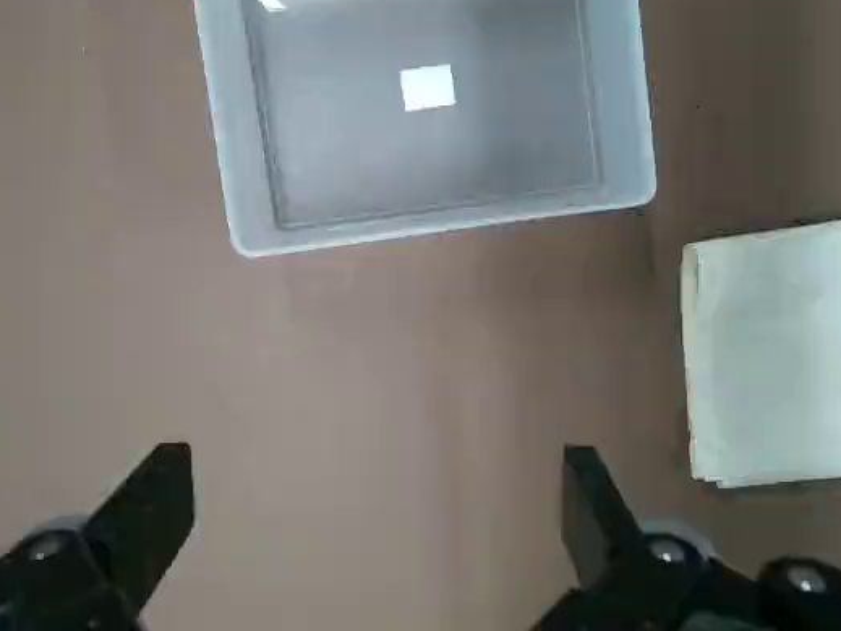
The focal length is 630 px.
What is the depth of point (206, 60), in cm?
46.7
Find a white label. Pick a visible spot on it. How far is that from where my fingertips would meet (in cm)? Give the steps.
Where the fingertips would meet: pixel (381, 454), depth ≈ 15.6 cm
White label: pixel (426, 90), depth ≈ 56.6 cm
Ahead = object depth - fingertip depth = 56.6 - 15.6 = 41.0 cm
Right of the fingertips ≈ 2.0 cm
Down from the fingertips ≈ -19.5 cm
Straight-line distance = √(ahead² + right² + down²) = √(41.0² + 2.0² + (-19.5)²) = 45.4 cm
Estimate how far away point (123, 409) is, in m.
0.591
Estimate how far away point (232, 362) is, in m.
0.586
